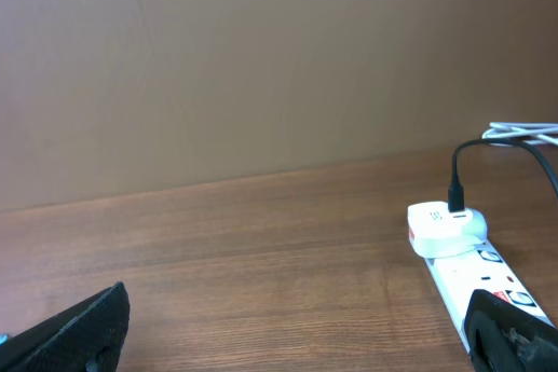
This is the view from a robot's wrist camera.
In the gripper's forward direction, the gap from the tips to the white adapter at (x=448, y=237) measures 19.6cm.
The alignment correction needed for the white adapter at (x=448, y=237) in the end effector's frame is 13.6cm to the right and 11.2cm down.
